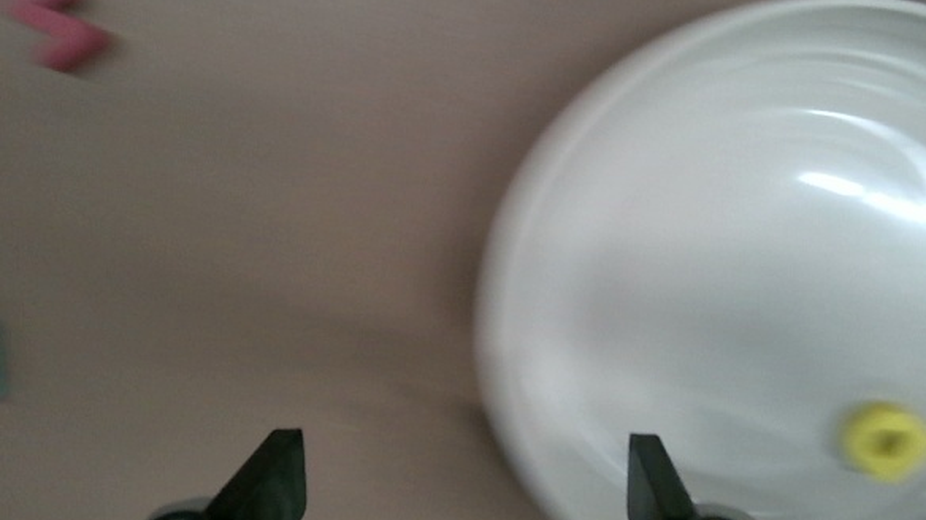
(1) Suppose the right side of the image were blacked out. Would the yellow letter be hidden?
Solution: Yes.
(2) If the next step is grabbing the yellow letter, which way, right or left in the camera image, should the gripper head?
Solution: Right.
